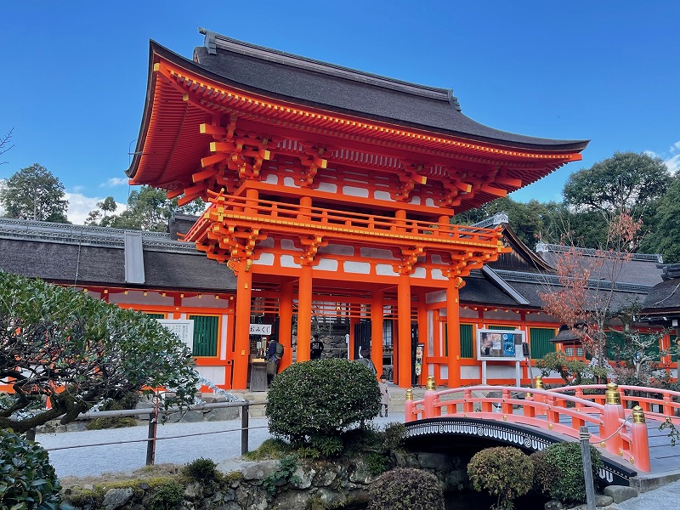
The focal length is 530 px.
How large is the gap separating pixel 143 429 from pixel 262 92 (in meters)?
8.22

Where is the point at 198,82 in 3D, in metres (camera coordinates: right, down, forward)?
(-3.24, -3.93, 12.19)

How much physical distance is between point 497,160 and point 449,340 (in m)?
5.81

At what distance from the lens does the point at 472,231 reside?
18.0 meters

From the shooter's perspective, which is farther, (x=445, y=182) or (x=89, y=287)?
(x=445, y=182)

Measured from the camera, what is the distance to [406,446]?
10.9m

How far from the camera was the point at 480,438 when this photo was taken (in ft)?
31.4

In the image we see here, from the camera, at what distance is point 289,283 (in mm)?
16516

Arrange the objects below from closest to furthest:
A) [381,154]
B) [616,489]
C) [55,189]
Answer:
[616,489]
[381,154]
[55,189]

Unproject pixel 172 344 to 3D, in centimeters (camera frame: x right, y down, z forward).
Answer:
(-188, 101, 601)

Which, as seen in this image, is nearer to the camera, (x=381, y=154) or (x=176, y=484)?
(x=176, y=484)

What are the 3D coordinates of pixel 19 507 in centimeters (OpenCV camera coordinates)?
(-231, 182, 384)

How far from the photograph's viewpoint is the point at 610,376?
14.4m

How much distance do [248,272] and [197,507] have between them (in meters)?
7.41

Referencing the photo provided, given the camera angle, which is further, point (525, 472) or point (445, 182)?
point (445, 182)

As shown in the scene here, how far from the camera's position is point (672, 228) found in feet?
125

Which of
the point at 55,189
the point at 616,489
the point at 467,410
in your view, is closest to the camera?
the point at 616,489

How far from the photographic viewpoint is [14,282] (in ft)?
16.1

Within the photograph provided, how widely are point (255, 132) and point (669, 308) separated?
12.2m

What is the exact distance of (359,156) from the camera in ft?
52.1

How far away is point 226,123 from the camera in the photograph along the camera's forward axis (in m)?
14.1

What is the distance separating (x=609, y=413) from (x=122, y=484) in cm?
691

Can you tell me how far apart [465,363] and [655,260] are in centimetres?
2511
